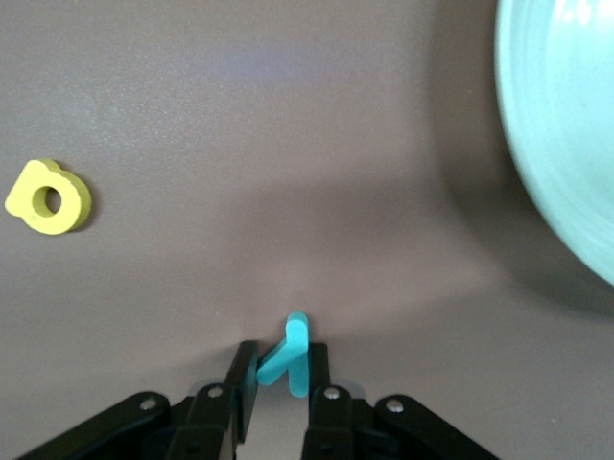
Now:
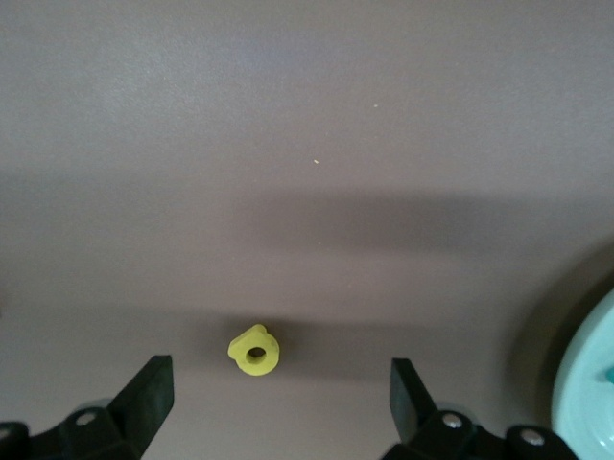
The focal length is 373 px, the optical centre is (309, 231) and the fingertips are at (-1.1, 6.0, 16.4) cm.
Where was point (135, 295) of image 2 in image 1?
out of view
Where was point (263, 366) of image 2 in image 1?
[60, 219]
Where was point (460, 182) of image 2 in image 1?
out of view
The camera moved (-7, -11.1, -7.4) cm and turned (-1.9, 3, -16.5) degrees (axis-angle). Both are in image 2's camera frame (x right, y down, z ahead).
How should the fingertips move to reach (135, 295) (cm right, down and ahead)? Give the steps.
Match in image 1: out of view, so can't triangulate
Depth by eye ~ 20.6 cm
Right of the camera = (x - centre x) * depth / focal length = (135 - 309) * 20.6 / 373 = -9.6 cm
Down from the camera = (y - centre y) * depth / focal length = (295 - 231) * 20.6 / 373 = 3.5 cm
Offset = (right, down, depth) - fingertips = (-9.6, 3.5, 20.6) - (-1.1, 6.0, 16.4) = (-8.5, -2.5, 4.2) cm
Between the fingers? no
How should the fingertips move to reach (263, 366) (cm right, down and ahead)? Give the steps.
Match in image 1: (60, 219)
Lens distortion: small
Corrected for the turn = (60, 219) rotated by (1.9, -3, 16.5) degrees = (46, 130)
Disparity in y = 130 - 366 = -236 px
Pixels from centre = 130 - 231 = -101 px
Depth = (focal length * move down - pixels from centre * move ahead) / disparity = (373 * (-11.1) - (-101) * (-7.4)) / (-236) = (-4140.3 - 747.4) / (-236) = -4887.7 / (-236) = 20.7 cm
Right of the camera = (x - centre x) * depth / focal length = (263 - 309) * 20.7 / 373 = -2.6 cm
Down from the camera = (y - centre y) * depth / focal length = (366 - 231) * 20.7 / 373 = 7.5 cm
Offset = (right, down, depth) - fingertips = (-2.6, 7.5, 20.7) - (-1.1, 6.0, 16.4) = (-1.5, 1.5, 4.3) cm
Between the fingers? no
